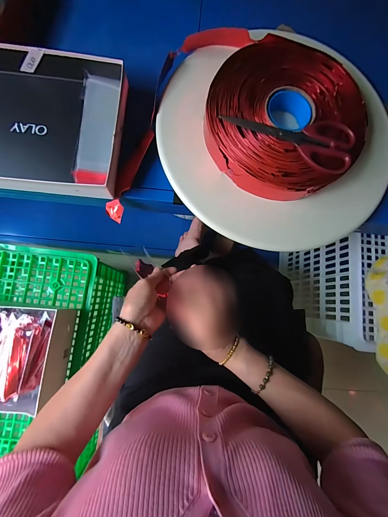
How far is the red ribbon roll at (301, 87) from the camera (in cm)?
41.0
